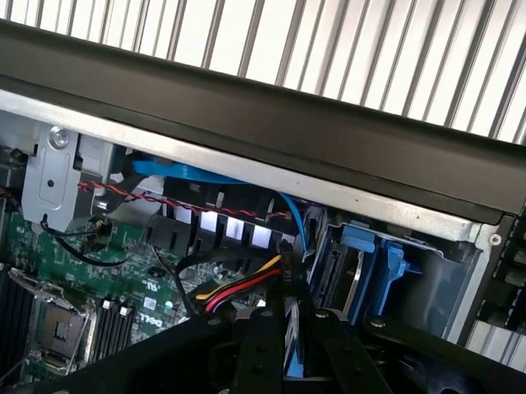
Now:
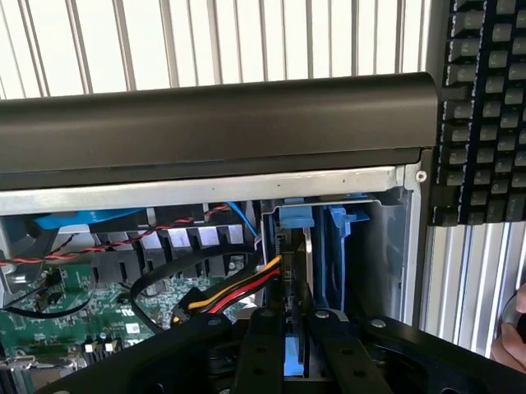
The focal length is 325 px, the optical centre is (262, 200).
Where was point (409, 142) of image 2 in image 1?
[494, 203]
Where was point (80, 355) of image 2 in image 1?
[95, 308]
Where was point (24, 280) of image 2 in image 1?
[105, 206]
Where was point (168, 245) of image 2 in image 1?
[222, 232]
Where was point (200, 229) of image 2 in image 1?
[256, 227]
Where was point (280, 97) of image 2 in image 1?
[386, 125]
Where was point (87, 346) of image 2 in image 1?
[105, 302]
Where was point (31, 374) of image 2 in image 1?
[48, 309]
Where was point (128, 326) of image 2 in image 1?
[147, 300]
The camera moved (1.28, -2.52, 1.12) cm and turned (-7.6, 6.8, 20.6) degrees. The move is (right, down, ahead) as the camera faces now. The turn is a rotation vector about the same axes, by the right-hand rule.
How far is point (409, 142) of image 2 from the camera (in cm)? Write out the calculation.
Same point in image 1: (494, 203)
Lens distortion: small
Corrected for the turn = (494, 203) rotated by (7.6, -6.8, -20.6) degrees = (425, 90)
Parallax in y = 90 - 142 = -52 px
Pixels from centre = 90 - 200 = -110 px
Depth = (focal length * move down - pixels from centre * move ahead) / parallax = (325 * (-2.52) - (-110) * 1.12) / (-52) = (-819 - (-123.2)) / (-52) = -695.8 / (-52) = 13.4 cm
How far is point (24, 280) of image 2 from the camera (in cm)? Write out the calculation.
Same point in image 1: (105, 206)
Lens distortion: small
Corrected for the turn = (105, 206) rotated by (7.6, -6.8, -20.6) degrees = (61, 228)
Parallax in y = 228 - 280 = -52 px
Pixels from centre = 228 - 200 = 28 px
Depth = (focal length * move down - pixels from centre * move ahead) / parallax = (325 * (-2.52) - 28 * 1.12) / (-52) = (-819 - 31.36) / (-52) = -850.36 / (-52) = 16.4 cm
